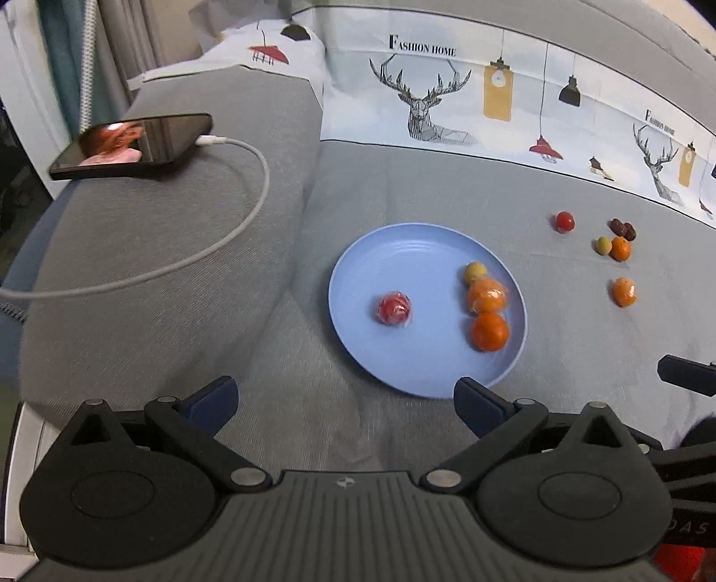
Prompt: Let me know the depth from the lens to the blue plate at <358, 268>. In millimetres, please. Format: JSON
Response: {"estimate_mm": 343}

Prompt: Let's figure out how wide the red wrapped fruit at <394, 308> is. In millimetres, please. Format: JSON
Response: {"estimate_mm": 32}

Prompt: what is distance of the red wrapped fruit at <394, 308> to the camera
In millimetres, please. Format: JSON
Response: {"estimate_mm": 302}

